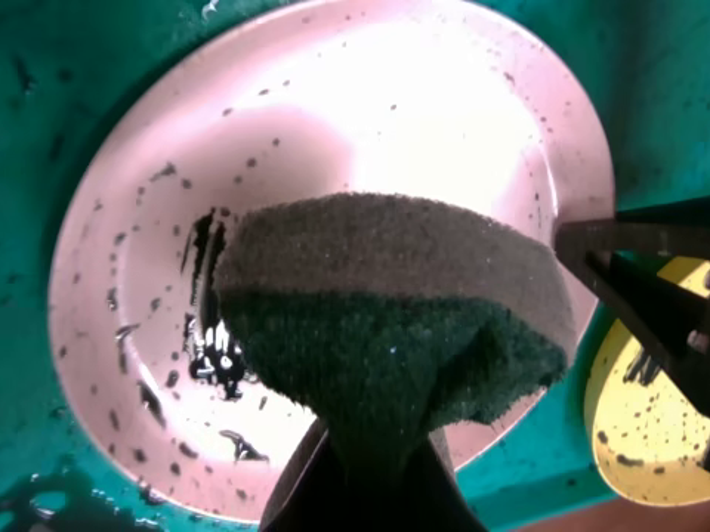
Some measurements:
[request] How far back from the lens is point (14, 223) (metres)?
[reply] About 0.129 m.
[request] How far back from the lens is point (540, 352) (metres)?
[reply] About 0.070 m.
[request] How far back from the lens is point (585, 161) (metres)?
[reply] About 0.172 m.
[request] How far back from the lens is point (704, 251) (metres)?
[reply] About 0.132 m.
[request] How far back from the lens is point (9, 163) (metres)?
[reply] About 0.123 m.
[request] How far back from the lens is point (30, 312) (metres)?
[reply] About 0.140 m.
